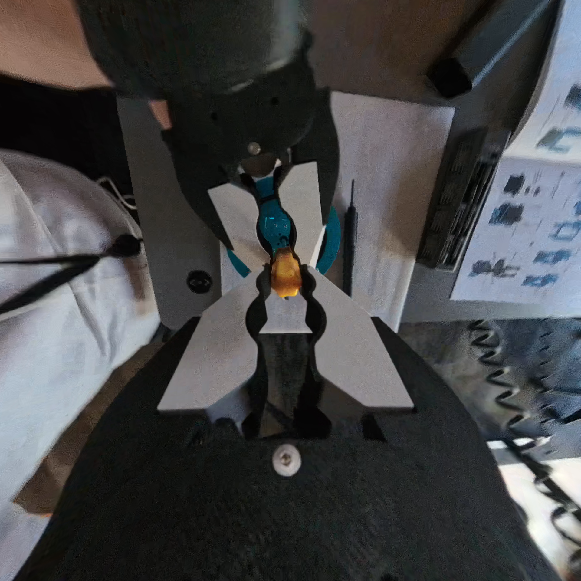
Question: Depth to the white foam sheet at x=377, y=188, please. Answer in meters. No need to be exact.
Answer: About 0.32 m.

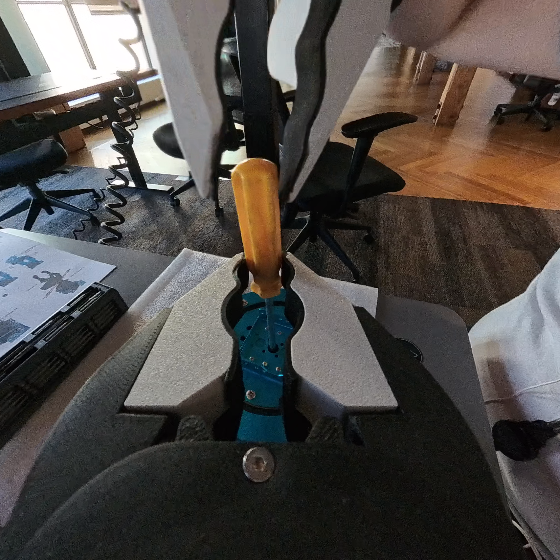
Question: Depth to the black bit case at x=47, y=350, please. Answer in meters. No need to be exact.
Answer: About 0.24 m.

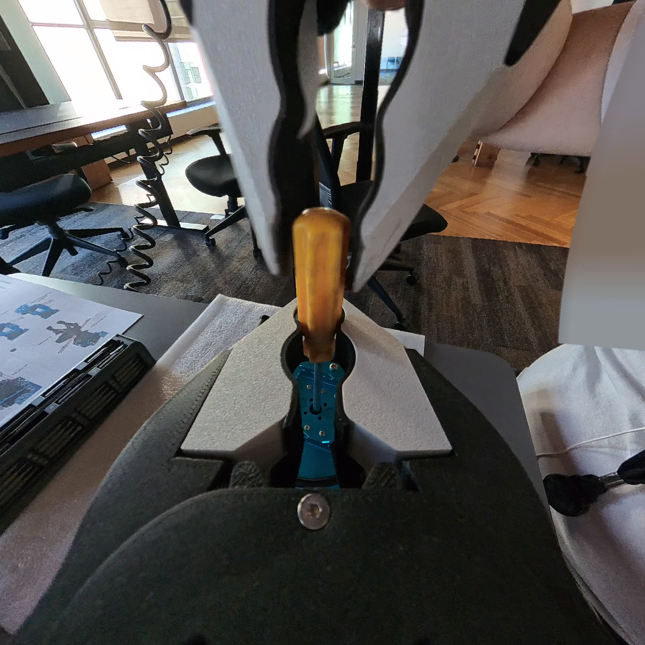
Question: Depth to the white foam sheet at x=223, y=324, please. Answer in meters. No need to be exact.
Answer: About 0.34 m.

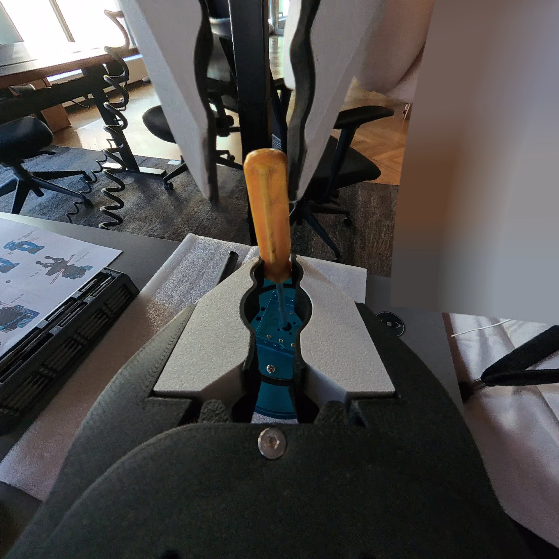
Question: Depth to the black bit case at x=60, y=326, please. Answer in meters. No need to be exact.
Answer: About 0.23 m.

